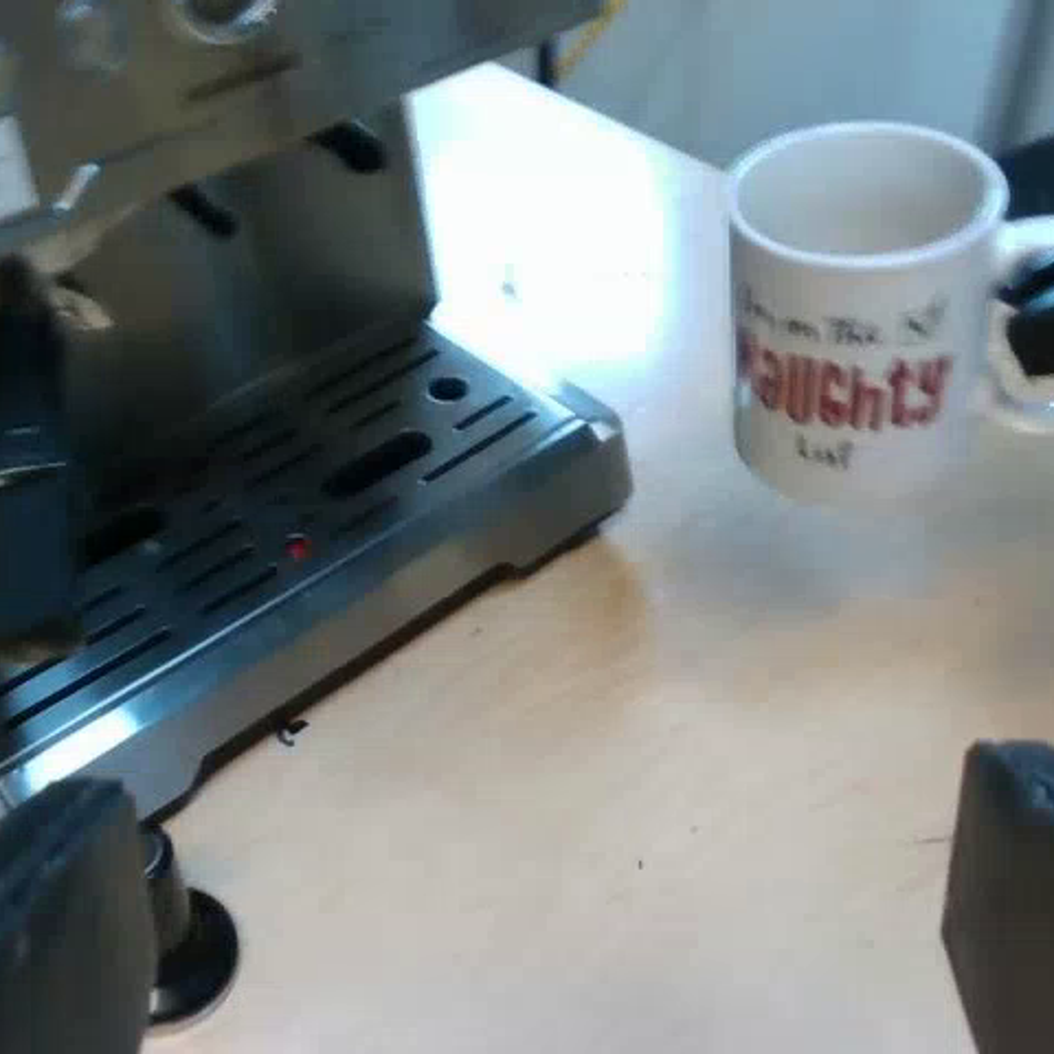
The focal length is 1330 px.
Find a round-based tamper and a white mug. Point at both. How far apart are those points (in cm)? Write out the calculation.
Round-based tamper: at (196, 938), depth ≈ 43.7 cm
White mug: at (875, 341), depth ≈ 39.1 cm
Difference in the image plane ≈ 28.1 cm
Depth difference = 43.7 − 39.1 = 4.6 cm
Straight-line distance = √(difference in the image plane² + depth difference²) = √(28.1² + 4.6²) = 28.5 cm
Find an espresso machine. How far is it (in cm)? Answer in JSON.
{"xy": [143, 444], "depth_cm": 55.5}
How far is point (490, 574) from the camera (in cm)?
58.7
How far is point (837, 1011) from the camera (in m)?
0.444
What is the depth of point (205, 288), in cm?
53.7
